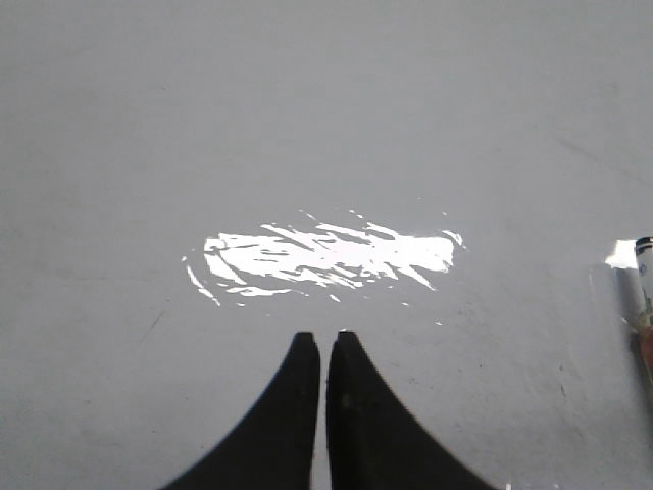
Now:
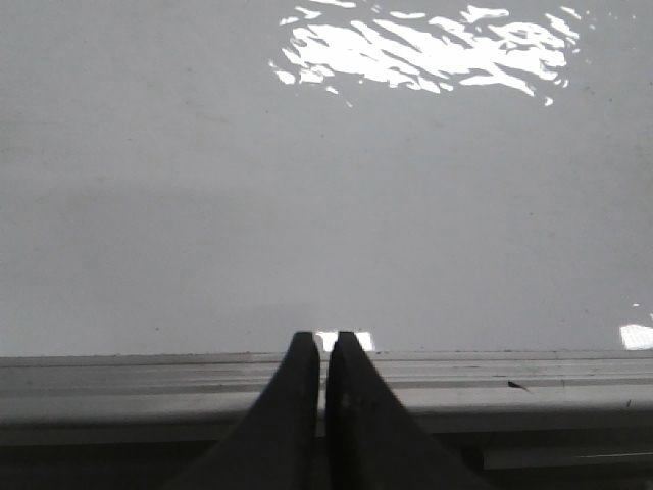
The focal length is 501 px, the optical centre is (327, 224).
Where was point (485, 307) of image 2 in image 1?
out of view
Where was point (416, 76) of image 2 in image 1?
hidden
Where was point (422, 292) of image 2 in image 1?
out of view
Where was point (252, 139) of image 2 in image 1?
[138, 462]
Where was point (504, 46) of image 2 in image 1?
hidden
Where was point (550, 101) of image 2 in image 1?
hidden
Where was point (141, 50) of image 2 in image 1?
[47, 394]
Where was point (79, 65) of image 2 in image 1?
out of view
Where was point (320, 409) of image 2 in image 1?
on the gripper
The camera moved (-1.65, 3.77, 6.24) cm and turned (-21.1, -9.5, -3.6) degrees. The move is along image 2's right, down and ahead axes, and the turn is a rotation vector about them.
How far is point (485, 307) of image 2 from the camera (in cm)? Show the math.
In image 1: out of view, so can't triangulate
Depth ≈ 16.6 cm
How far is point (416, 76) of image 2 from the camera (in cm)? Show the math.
In image 1: hidden, so can't triangulate
Depth ≈ 17.4 cm
